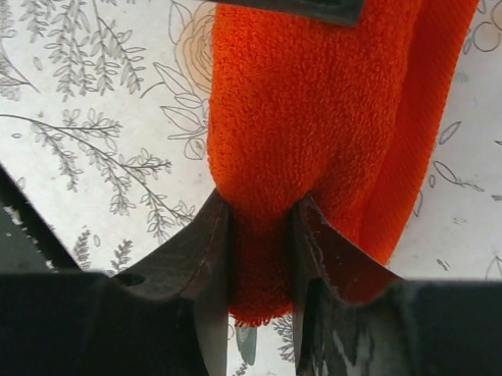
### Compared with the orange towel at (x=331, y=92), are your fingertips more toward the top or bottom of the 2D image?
Bottom.

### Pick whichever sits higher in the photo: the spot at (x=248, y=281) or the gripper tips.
The gripper tips.

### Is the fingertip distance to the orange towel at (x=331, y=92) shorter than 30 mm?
Nope.

